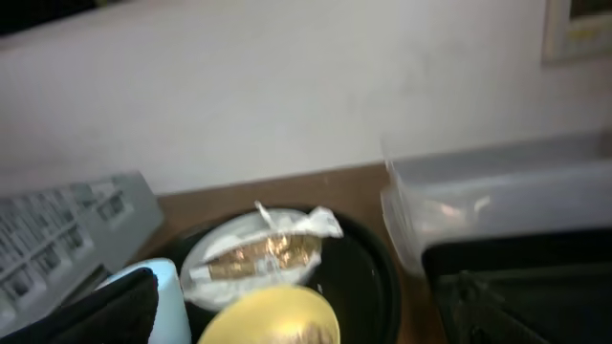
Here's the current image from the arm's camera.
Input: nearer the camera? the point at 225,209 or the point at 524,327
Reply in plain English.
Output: Of the point at 225,209 and the point at 524,327, the lower depth value goes to the point at 524,327.
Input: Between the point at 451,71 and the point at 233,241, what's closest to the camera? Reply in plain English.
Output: Comparing the point at 451,71 with the point at 233,241, the nearer to the camera is the point at 233,241.
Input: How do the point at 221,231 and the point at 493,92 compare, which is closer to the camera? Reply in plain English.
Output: Between the point at 493,92 and the point at 221,231, the nearer to the camera turns out to be the point at 221,231.
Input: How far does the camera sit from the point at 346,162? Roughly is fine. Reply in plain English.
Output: The scene depth at the point at 346,162 is 25 inches.
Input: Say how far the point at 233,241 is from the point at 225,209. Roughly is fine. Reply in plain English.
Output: A string stretched from the point at 233,241 to the point at 225,209 would measure 7 inches.
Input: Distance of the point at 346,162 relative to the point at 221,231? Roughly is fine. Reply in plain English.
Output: distance from the point at 221,231 to the point at 346,162 is roughly 11 inches
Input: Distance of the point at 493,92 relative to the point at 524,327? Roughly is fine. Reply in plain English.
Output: The real-world distance between the point at 524,327 and the point at 493,92 is approximately 23 inches.
